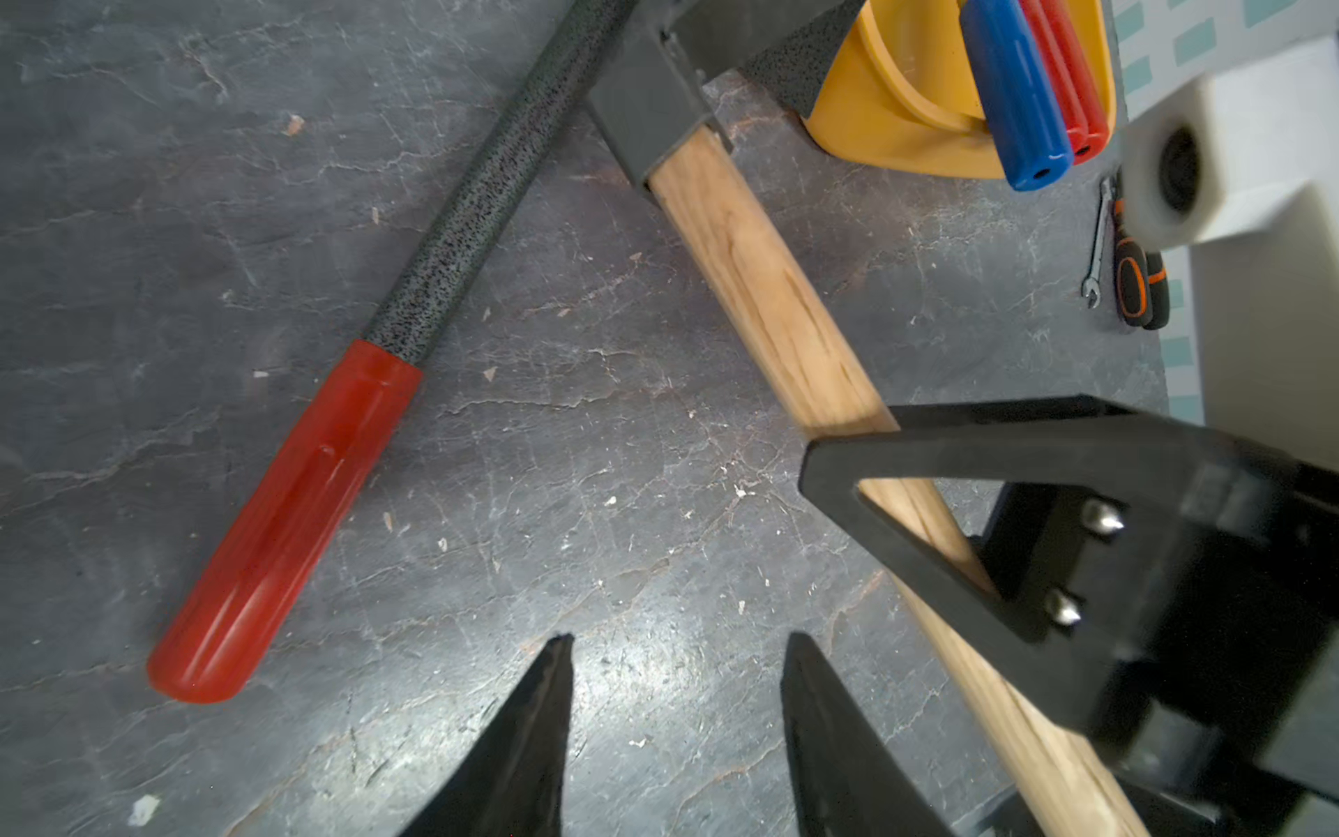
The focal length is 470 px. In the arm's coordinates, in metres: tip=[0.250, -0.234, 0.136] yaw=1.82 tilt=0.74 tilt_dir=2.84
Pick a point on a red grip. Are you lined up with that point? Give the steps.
Red grip: at (206, 655)
Going straight down, the gripper lands at: (551, 570)
Offset right in the picture ≈ -0.105 m
Offset up in the picture ≈ -0.011 m
Picture right, in the arm's axes = (cos(yaw), sin(yaw)) = (cos(1.82), sin(1.82)) = (-0.247, 0.969)
Picture up, in the arm's axes = (-sin(yaw), cos(yaw)) = (-0.969, -0.247)
Move = offset right × picture right + offset up × picture up = -0.105 × (-0.247, 0.969) + (-0.011) × (-0.969, -0.247) = (0.037, -0.099) m
Goal = tip + move = (0.250, -0.234) + (0.037, -0.099) = (0.287, -0.333) m
Distance to move = √(0.037² + (-0.099)²) = 0.106 m
Lined up (within 0.02 m)? 0.106 ≥ 0.02, so no
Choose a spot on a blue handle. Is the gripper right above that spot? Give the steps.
Blue handle: at (1020, 106)
Going straight down, the gripper lands at: (551, 570)
Offset right in the picture ≈ 0.199 m
Offset up in the picture ≈ 0.205 m
Picture right, in the arm's axes = (cos(yaw), sin(yaw)) = (cos(1.82), sin(1.82)) = (-0.247, 0.969)
Picture up, in the arm's axes = (-sin(yaw), cos(yaw)) = (-0.969, -0.247)
Move = offset right × picture right + offset up × picture up = 0.199 × (-0.247, 0.969) + 0.205 × (-0.969, -0.247) = (-0.248, 0.142) m
Goal = tip + move = (0.250, -0.234) + (-0.248, 0.142) = (0.002, -0.092) m
Distance to move = √((-0.248)² + 0.142²) = 0.286 m
Lined up (within 0.02 m)? 0.286 ≥ 0.02, so no
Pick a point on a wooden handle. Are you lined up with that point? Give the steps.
Wooden handle: at (802, 353)
Going straight down, the gripper lands at: (551, 570)
Offset right in the picture ≈ 0.043 m
Offset up in the picture ≈ 0.069 m
Picture right, in the arm's axes = (cos(yaw), sin(yaw)) = (cos(1.82), sin(1.82)) = (-0.247, 0.969)
Picture up, in the arm's axes = (-sin(yaw), cos(yaw)) = (-0.969, -0.247)
Move = offset right × picture right + offset up × picture up = 0.043 × (-0.247, 0.969) + 0.069 × (-0.969, -0.247) = (-0.077, 0.025) m
Goal = tip + move = (0.250, -0.234) + (-0.077, 0.025) = (0.173, -0.209) m
Distance to move = √((-0.077)² + 0.025²) = 0.081 m
Lined up (within 0.02 m)? 0.081 ≥ 0.02, so no
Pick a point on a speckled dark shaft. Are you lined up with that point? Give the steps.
Speckled dark shaft: at (411, 318)
Going straight down, the gripper lands at: (551, 570)
Offset right in the picture ≈ -0.059 m
Offset up in the picture ≈ 0.090 m
Picture right, in the arm's axes = (cos(yaw), sin(yaw)) = (cos(1.82), sin(1.82)) = (-0.247, 0.969)
Picture up, in the arm's axes = (-sin(yaw), cos(yaw)) = (-0.969, -0.247)
Move = offset right × picture right + offset up × picture up = -0.059 × (-0.247, 0.969) + 0.090 × (-0.969, -0.247) = (-0.073, -0.079) m
Goal = tip + move = (0.250, -0.234) + (-0.073, -0.079) = (0.177, -0.313) m
Distance to move = √((-0.073)² + (-0.079)²) = 0.108 m
Lined up (within 0.02 m)? 0.108 ≥ 0.02, so no
